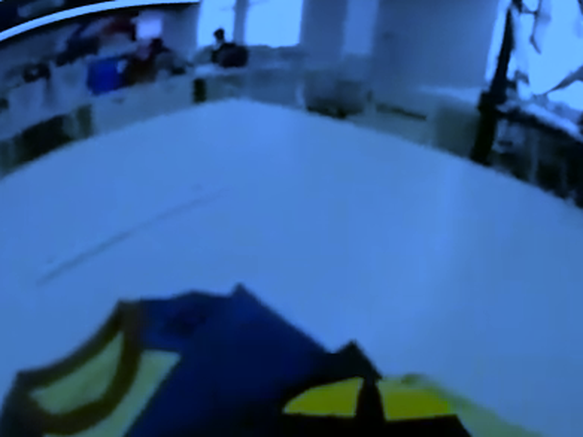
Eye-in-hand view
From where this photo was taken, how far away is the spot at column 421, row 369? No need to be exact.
Around 19cm
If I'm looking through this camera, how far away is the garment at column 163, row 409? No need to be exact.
Around 16cm
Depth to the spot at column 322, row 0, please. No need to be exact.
Around 359cm
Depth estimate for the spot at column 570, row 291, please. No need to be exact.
Around 24cm
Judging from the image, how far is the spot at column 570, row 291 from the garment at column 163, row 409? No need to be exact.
Around 40cm
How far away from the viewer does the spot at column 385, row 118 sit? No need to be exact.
Around 414cm
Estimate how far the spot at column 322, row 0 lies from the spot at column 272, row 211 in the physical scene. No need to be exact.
Around 437cm
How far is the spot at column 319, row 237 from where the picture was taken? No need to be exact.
Around 34cm
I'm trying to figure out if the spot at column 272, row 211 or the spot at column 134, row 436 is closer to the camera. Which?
The spot at column 134, row 436
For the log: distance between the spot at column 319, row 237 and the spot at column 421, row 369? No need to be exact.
Around 18cm
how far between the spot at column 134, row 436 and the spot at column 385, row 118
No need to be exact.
Around 449cm
